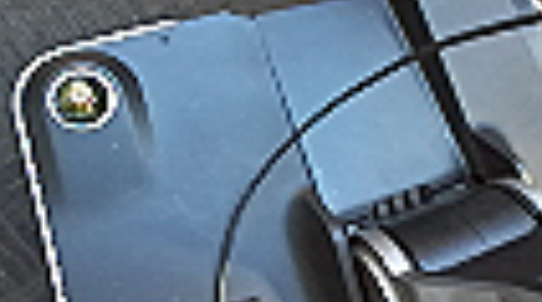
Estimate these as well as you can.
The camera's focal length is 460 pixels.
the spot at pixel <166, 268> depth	40.6 cm.
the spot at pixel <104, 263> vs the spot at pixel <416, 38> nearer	The spot at pixel <104, 263>.
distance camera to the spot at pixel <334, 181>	44.8 cm.
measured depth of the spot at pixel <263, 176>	42.8 cm.
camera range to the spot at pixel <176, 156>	42.2 cm.
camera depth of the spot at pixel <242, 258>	41.8 cm.
